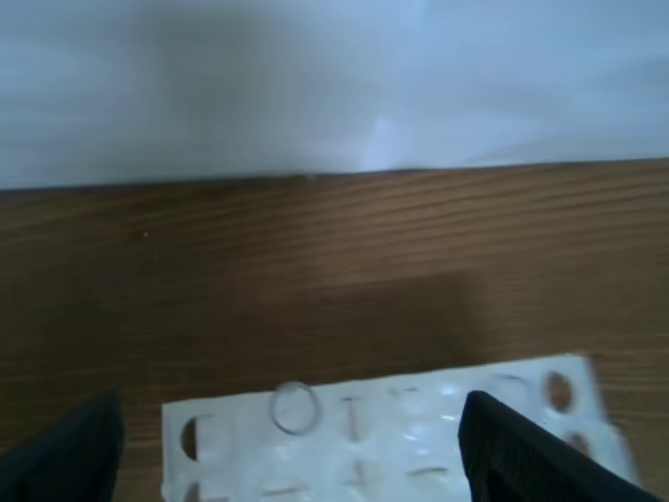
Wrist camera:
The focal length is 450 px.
Roughly how far is the spot at pixel (613, 52) from the rack at (411, 432) in the actual scene? Measure in cm.
=> about 22.2 cm
Estimate the camera's range to the rack at (411, 432). Measure in cm.
=> about 17.9 cm
Need depth of the spot at pixel (411, 41) from the camera. Measure in cm.
=> about 22.5 cm
Report the depth difference of the spot at pixel (322, 326) with respect to the spot at pixel (194, 435). Measure in cm.
=> about 11.2 cm
What's the camera's distance to the spot at pixel (613, 52)? Measure in cm.
=> about 25.2 cm
Find the distance between the spot at pixel (482, 152) and the camera. Measure in cm.
=> about 32.1 cm
Does the spot at pixel (296, 254) fall at a range of less than 60 cm from the camera?
=> yes
